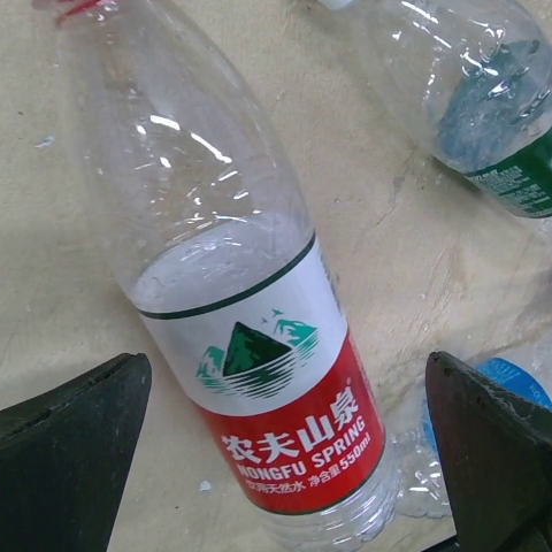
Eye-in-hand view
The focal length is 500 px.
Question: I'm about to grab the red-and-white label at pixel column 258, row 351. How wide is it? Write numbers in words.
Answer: fifty-five millimetres

